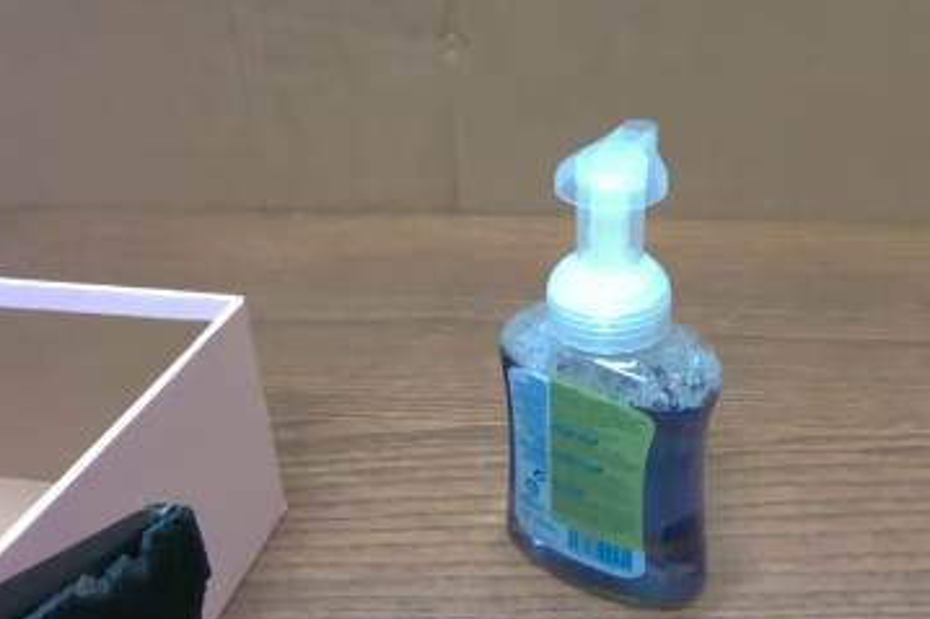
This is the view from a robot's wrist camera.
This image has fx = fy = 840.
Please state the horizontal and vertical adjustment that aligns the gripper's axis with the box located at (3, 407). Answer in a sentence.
Shift 0.246 m left and 0.134 m down.
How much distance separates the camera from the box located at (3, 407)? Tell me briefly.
Around 0.348 m.
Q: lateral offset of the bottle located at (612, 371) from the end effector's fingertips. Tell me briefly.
0.006 m right or so.
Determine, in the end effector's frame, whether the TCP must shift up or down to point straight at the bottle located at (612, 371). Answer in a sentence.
Shift down.
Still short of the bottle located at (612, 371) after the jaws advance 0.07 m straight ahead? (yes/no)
yes
